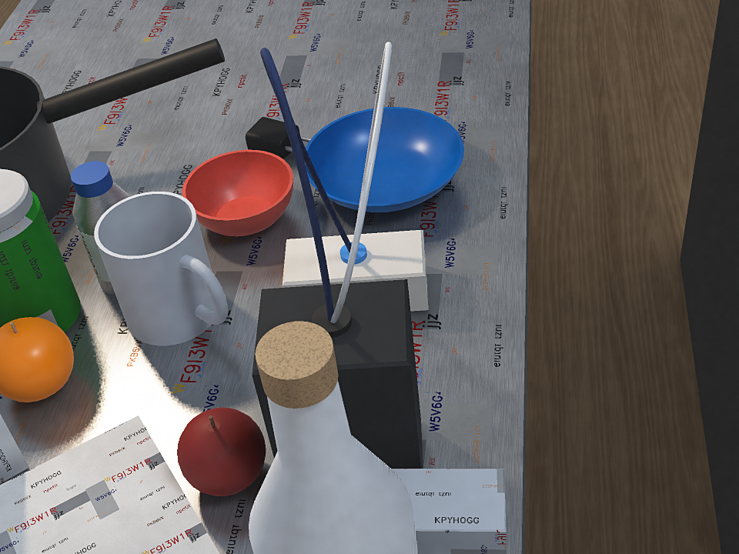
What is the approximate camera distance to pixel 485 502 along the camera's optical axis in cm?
60.7

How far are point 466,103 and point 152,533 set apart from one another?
0.540m

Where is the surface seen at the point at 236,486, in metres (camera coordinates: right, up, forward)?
(-0.089, -0.140, 0.686)

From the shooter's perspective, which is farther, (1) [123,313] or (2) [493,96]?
(2) [493,96]

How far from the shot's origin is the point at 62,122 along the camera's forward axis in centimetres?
106.8

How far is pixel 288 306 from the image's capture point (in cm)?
63.4

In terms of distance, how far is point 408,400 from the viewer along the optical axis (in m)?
0.614

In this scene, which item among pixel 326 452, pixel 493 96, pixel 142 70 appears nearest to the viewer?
pixel 326 452

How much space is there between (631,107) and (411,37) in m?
1.430

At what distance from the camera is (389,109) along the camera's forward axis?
3.184 ft

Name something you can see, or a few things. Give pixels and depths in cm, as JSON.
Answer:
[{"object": "bowl", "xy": [400, 160], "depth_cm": 96.0}]

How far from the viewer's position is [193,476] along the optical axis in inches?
26.85

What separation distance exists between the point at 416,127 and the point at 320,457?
59.4cm

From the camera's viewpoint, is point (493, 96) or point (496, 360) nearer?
point (496, 360)

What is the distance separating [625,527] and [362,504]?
50.73 inches

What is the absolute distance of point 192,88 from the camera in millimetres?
1091

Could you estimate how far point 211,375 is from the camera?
79.3 cm

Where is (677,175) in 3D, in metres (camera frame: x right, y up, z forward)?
(0.667, 0.220, 2.230)
